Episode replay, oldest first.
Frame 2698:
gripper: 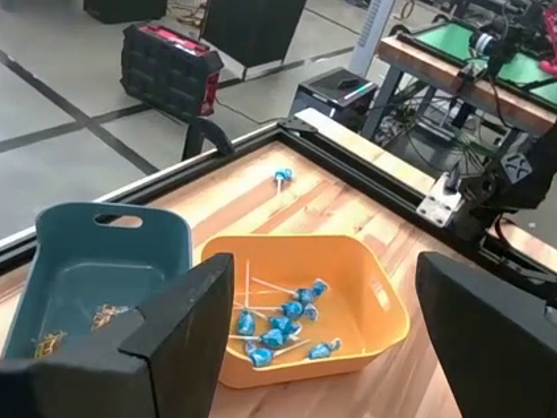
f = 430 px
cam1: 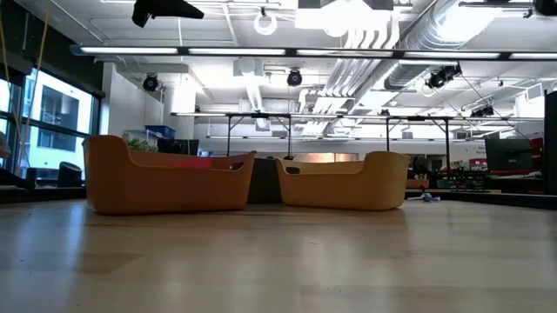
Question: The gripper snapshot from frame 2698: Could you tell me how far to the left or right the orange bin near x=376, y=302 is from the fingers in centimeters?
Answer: Right: 8.3 cm.

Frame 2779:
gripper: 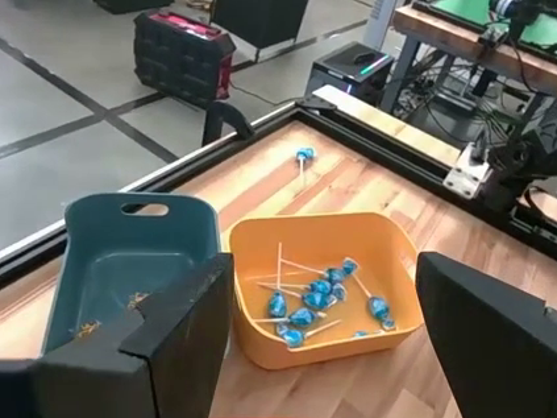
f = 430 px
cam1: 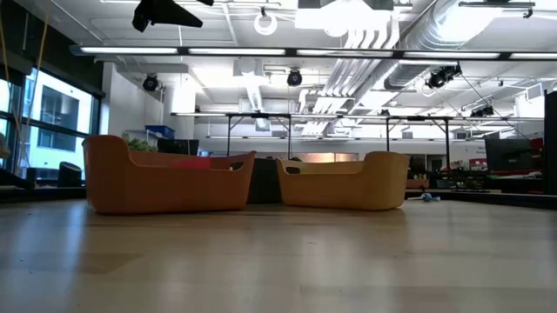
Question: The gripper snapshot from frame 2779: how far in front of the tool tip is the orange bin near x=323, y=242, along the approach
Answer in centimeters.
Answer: 35.4 cm.

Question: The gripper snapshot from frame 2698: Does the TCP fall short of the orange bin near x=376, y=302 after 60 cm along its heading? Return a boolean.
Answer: False

